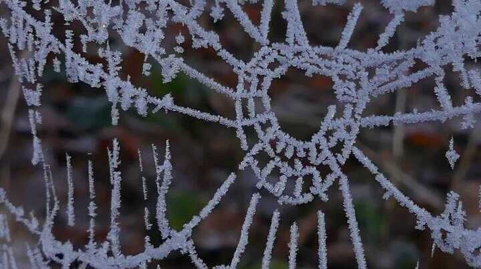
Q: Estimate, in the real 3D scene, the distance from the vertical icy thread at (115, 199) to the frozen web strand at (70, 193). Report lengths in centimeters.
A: 1.1 centimetres
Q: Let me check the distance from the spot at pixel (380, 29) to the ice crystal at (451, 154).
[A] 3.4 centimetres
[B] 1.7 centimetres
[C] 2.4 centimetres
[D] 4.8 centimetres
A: A
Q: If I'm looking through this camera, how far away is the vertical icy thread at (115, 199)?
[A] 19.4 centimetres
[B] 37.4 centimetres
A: A
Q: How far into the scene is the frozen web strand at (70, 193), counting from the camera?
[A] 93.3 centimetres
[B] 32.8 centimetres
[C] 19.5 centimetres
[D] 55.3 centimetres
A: C
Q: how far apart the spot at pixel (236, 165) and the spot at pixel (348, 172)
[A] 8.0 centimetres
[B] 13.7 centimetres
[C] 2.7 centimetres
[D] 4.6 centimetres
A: C
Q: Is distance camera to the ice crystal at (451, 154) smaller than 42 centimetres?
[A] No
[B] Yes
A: B
